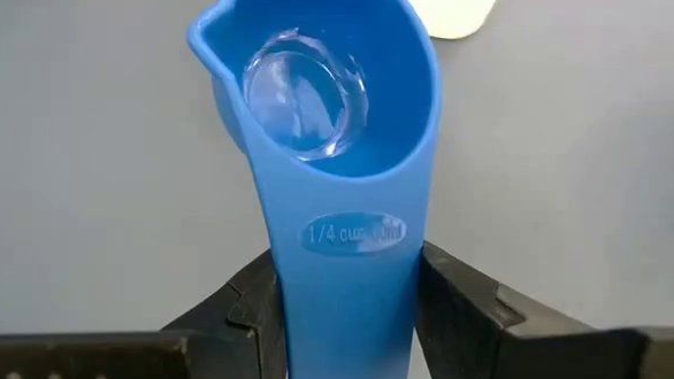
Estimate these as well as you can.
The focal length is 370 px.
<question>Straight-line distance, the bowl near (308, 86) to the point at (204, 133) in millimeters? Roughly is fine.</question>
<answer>Roughly 193mm in a straight line.</answer>
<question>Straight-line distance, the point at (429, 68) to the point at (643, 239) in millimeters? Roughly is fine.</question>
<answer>Roughly 216mm in a straight line.</answer>
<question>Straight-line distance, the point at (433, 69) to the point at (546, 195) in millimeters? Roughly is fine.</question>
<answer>Roughly 183mm in a straight line.</answer>
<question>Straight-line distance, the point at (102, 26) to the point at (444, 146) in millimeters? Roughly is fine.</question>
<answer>Roughly 296mm in a straight line.</answer>
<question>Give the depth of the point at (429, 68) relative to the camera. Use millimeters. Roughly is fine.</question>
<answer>Around 96mm.</answer>
